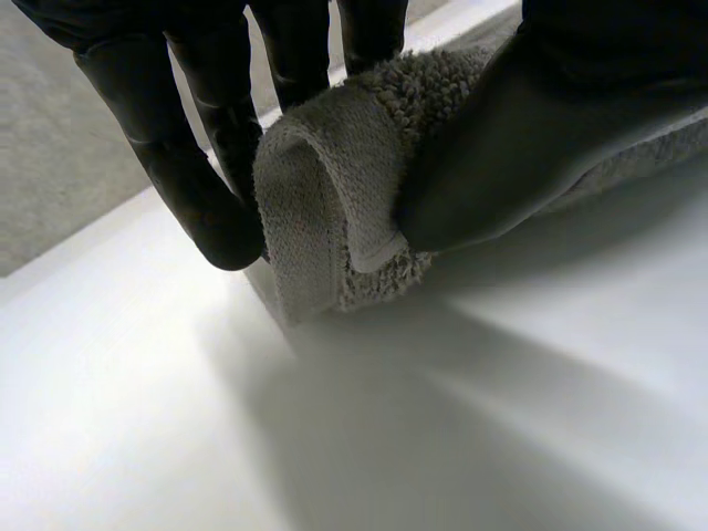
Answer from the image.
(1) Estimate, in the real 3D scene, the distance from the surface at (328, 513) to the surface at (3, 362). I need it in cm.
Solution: About 29.6 cm, straight-line.
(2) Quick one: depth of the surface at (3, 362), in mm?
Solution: About 297 mm from the camera.
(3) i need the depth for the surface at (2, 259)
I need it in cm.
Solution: The depth is 54.1 cm.
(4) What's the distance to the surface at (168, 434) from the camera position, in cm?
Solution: I'd estimate 16.4 cm.
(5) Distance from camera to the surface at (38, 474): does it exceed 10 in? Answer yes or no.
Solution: no
